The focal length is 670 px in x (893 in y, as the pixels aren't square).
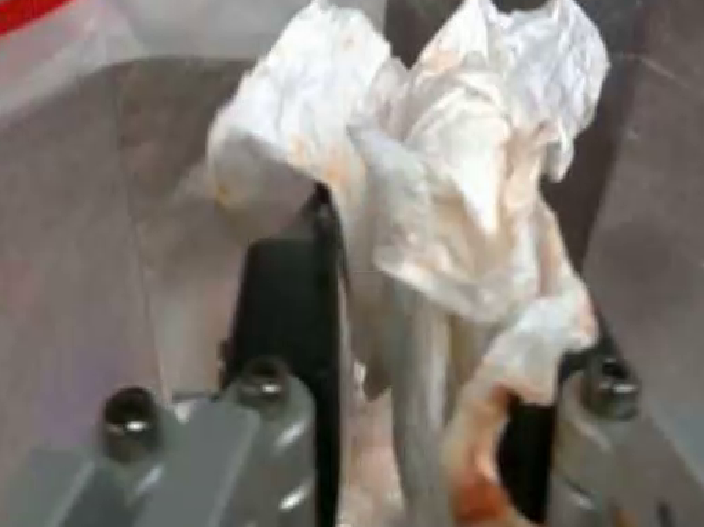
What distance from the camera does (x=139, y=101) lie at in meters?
0.240

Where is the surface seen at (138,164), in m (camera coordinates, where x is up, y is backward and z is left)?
(0.028, -0.253, 0.081)

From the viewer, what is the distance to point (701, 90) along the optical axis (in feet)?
0.797

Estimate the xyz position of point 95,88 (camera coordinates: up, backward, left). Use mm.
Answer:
(45, -228, 89)

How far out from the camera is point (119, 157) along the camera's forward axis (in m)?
0.246

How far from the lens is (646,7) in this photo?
0.812 ft

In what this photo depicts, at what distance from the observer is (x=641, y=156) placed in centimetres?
27.2

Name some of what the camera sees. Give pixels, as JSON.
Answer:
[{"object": "crumpled tissue", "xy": [449, 156]}]

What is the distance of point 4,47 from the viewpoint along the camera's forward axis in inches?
8.04

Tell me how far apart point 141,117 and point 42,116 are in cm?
3.5

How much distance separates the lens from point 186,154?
0.261 meters

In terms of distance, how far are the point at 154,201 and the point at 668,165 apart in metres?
0.201

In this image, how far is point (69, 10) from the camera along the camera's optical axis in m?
0.214
